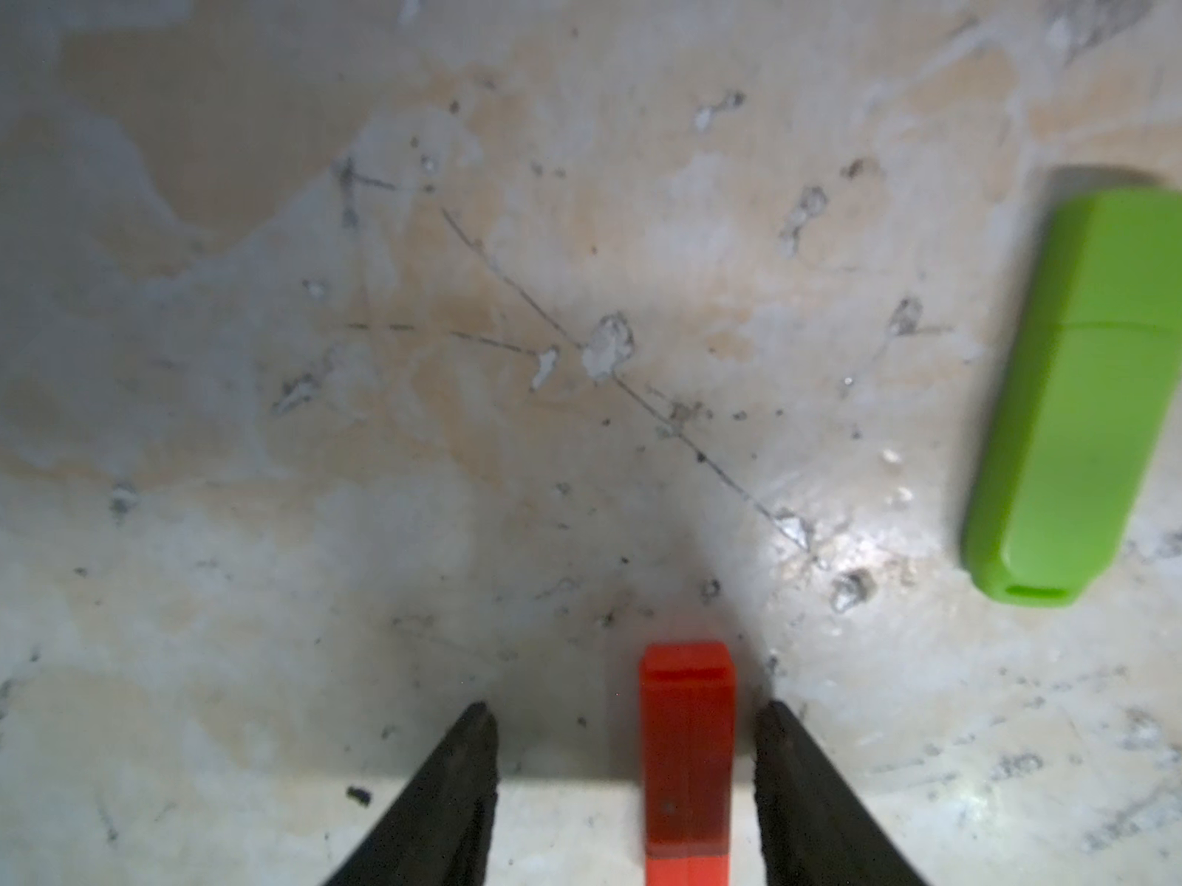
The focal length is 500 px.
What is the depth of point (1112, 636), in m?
0.09
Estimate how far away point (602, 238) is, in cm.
7.4
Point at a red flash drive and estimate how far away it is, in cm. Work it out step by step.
Pixel: (688, 672)
Edges: (643, 765), (732, 763)
Span in the image = √((732 − 643)² + (765 − 763)²) = 89 px
Actual span ≈ 1.6 cm
Depth = focal length × actual span / span in the image = 500 × 1.6 / 89 = 9.0 cm
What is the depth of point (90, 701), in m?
0.10
